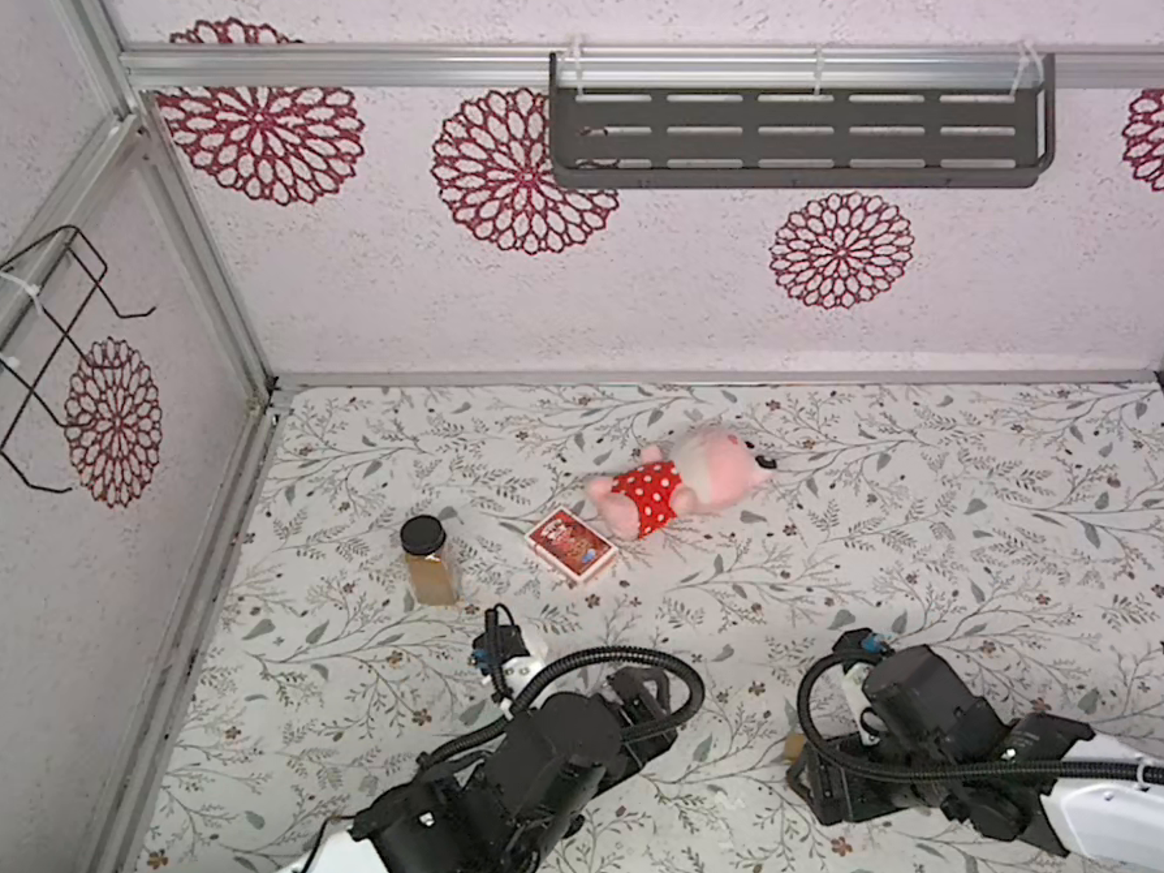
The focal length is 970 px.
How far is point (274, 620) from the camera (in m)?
1.016
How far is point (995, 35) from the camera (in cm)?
94.6
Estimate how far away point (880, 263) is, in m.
1.165
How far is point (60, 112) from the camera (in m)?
0.888
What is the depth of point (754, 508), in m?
1.111
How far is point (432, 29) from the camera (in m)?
0.933
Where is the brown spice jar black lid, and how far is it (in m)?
(430, 572), 0.974 m
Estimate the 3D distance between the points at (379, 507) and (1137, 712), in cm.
83.0
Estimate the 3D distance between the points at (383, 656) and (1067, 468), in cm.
80.5
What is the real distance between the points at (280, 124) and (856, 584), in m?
0.777
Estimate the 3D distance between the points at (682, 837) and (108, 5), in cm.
93.7
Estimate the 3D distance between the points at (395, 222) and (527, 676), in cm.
53.2
